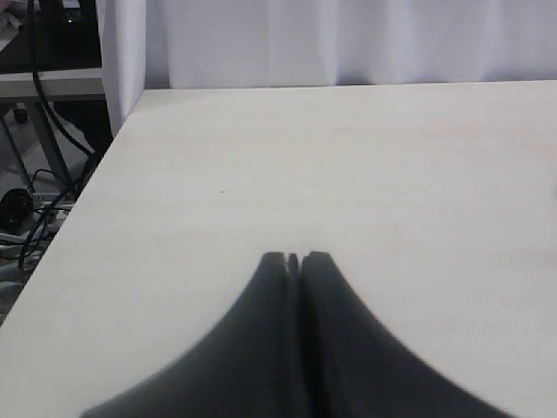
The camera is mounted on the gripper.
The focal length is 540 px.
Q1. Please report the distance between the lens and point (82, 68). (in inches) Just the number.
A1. 33.2

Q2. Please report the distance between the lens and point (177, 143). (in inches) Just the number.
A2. 25.0

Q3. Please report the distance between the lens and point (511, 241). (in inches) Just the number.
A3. 18.1

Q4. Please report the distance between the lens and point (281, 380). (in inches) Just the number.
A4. 2.7

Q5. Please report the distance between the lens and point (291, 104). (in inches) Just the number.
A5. 27.6

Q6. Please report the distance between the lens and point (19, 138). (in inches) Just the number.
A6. 86.4

